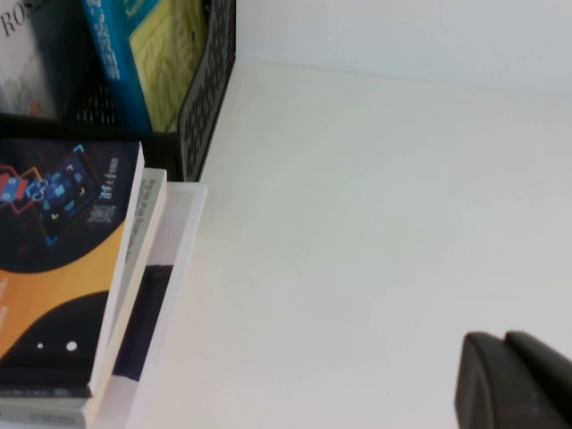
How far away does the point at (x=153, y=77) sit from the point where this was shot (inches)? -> around 18.2 inches
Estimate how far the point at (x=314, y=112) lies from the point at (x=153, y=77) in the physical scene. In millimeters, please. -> around 180 millimeters
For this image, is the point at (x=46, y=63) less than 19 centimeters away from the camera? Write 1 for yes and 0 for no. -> 0
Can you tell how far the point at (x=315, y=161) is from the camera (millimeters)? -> around 521 millimeters
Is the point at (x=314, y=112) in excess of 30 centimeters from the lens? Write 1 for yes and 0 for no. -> 1
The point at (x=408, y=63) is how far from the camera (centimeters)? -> around 61.1 centimeters
